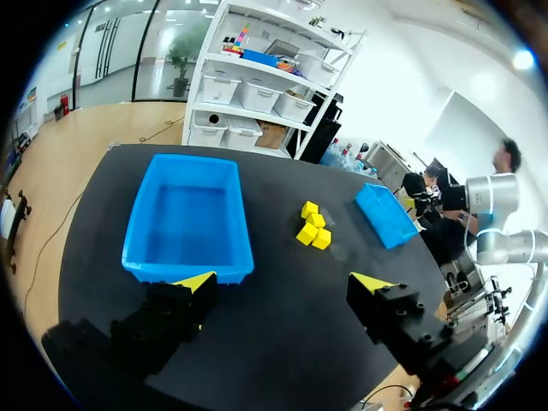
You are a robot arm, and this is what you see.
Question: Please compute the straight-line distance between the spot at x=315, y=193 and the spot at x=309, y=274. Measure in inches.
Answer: 10.4 inches

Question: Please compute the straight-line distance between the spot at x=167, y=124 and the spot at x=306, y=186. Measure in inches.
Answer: 80.7 inches

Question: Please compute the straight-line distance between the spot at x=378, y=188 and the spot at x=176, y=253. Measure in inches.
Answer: 25.3 inches

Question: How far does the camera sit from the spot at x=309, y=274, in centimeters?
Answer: 32.2 centimeters

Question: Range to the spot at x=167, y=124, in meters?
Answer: 1.648 meters

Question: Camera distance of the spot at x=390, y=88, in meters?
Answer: 1.786 meters

